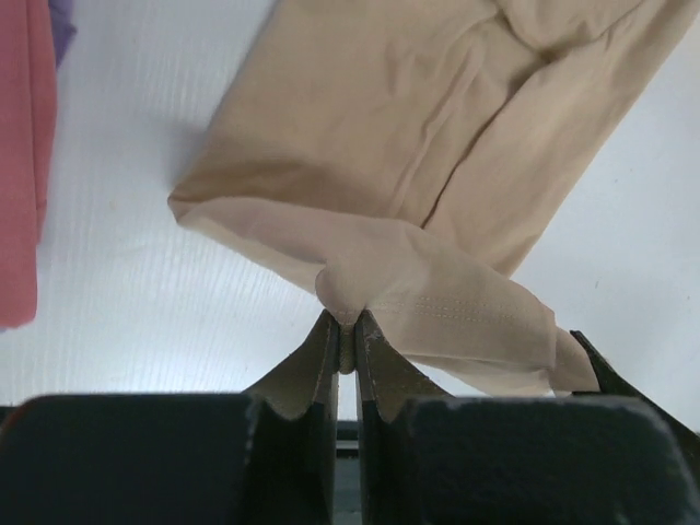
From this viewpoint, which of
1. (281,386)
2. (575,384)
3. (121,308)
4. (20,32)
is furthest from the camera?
(121,308)

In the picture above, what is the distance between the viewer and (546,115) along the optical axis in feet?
1.008

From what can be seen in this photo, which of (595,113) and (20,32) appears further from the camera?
(595,113)

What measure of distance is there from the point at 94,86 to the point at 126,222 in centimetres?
7.1

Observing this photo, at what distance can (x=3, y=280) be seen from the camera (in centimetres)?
18.8

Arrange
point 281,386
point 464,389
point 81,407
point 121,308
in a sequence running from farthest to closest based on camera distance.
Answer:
point 464,389 > point 121,308 > point 281,386 > point 81,407

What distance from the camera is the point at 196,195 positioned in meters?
0.245

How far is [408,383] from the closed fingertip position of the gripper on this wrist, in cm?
6.8

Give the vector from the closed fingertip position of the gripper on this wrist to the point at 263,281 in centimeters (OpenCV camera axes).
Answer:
(-5.8, -0.9, 13.5)

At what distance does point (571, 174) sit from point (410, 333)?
254mm

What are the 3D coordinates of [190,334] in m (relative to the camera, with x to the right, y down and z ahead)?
(-0.106, 0.042, 0.280)

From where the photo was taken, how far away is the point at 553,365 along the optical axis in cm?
18.4

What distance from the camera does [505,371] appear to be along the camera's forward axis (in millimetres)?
184

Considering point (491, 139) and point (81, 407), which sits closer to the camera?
point (81, 407)

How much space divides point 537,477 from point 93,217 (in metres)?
0.260

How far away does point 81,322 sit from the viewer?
253mm

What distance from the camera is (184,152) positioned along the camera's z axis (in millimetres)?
237

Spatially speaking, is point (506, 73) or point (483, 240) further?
point (483, 240)

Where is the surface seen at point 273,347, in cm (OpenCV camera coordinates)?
(-5.6, 5.6, 30.7)

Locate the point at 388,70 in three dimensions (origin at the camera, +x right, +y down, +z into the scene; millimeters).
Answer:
(22, -120, 258)

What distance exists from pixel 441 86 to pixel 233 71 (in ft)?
0.421

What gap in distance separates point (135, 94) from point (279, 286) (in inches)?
5.45

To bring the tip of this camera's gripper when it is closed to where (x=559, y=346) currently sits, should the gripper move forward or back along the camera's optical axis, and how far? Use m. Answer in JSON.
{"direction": "forward", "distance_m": 0.036}

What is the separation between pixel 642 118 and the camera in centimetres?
34.6

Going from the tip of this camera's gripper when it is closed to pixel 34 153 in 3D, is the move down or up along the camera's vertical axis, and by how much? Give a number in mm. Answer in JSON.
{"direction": "up", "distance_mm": 67}

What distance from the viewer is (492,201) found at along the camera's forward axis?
12.68 inches

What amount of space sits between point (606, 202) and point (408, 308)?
11.78 inches
